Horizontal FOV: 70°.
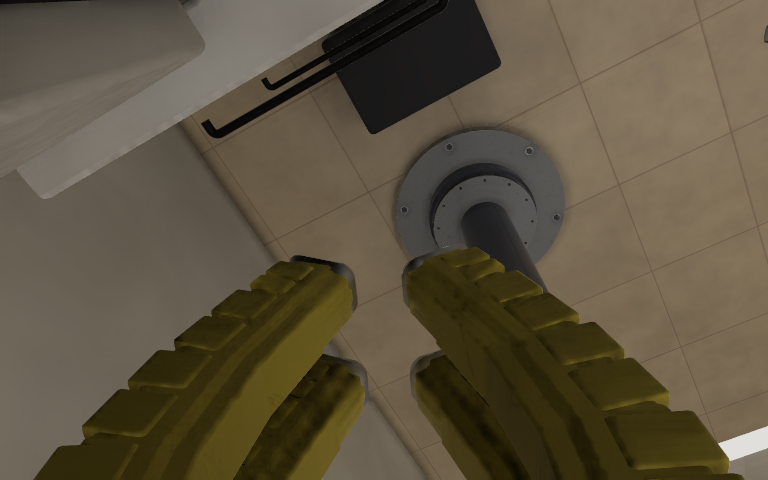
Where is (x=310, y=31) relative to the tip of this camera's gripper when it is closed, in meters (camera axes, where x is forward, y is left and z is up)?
(0.560, 0.095, 0.294)

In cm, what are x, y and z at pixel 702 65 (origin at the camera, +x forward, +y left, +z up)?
(159.8, -93.4, 51.2)

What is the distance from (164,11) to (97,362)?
702 millimetres

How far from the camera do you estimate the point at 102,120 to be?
756 mm

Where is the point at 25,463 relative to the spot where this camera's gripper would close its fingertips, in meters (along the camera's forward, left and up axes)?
(0.638, 0.515, -0.296)

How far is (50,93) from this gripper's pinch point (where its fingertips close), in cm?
29.0

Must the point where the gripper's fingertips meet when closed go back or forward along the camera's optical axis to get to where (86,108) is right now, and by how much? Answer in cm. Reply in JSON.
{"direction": "forward", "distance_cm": 31.1}

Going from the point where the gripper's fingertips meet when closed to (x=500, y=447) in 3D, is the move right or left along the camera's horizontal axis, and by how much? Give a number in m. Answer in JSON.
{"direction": "right", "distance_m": 0.025}

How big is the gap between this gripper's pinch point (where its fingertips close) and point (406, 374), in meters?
1.998

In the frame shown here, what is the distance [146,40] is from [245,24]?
259mm

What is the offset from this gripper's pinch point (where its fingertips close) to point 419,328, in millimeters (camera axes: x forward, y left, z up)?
(1847, -130, -299)

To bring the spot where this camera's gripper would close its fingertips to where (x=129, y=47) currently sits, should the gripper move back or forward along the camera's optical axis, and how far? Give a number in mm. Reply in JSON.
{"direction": "forward", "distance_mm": 290}

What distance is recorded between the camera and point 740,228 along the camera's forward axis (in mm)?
1816

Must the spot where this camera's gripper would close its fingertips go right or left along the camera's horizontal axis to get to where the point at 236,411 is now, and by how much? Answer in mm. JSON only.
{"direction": "left", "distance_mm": 26}

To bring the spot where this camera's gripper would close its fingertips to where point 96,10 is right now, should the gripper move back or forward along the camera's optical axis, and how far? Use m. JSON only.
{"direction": "forward", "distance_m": 0.269}

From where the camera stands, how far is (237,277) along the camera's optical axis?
1592 millimetres

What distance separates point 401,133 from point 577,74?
0.548 metres

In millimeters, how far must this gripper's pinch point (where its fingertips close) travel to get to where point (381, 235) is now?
1692

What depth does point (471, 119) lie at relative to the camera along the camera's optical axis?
1670 millimetres

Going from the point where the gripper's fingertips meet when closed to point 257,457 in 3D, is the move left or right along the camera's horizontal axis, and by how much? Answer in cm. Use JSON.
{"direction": "left", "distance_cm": 2.8}
